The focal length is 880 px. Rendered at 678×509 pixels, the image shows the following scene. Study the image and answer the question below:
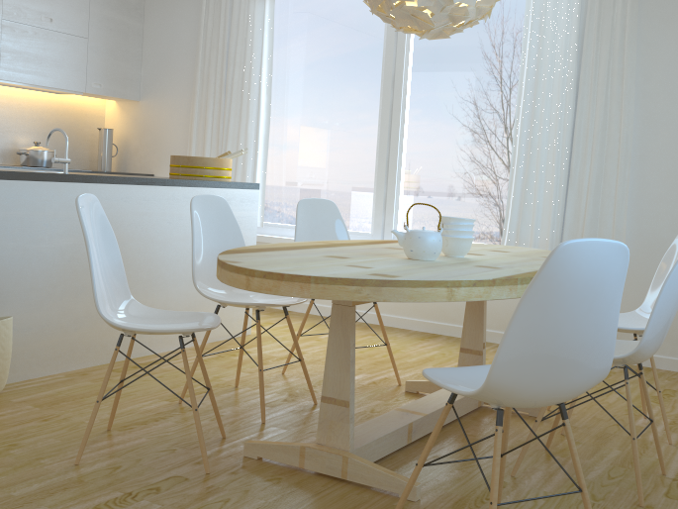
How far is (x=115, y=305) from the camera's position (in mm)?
3153

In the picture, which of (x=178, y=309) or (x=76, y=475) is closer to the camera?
(x=76, y=475)

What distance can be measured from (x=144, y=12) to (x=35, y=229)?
12.3ft

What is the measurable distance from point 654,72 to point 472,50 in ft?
4.01

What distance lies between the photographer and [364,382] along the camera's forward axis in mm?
4405

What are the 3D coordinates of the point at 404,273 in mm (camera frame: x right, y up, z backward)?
(203, -60, -2722)

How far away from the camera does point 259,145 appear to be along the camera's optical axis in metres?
6.58

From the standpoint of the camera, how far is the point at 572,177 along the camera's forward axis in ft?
17.7

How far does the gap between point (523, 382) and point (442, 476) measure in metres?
0.95

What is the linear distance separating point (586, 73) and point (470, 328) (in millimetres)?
2138

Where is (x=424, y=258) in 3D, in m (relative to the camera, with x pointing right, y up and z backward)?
(0.31, -0.02, -3.23)

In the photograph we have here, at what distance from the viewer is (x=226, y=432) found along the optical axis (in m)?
3.41

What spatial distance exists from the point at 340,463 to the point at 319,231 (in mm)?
1837

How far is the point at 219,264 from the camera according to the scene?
2.80 metres

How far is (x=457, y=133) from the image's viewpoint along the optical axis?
5959 mm

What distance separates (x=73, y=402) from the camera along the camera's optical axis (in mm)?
3687

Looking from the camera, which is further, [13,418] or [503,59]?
[503,59]

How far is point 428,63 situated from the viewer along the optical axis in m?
6.05

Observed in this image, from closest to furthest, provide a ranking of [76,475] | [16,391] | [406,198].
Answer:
[76,475]
[16,391]
[406,198]

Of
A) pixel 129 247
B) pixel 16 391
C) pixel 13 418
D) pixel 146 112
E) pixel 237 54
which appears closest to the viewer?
pixel 13 418

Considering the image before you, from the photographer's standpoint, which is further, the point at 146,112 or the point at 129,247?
the point at 146,112

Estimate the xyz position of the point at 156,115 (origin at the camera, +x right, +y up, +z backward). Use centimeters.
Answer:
(-150, 115, -718)

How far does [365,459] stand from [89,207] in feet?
4.25
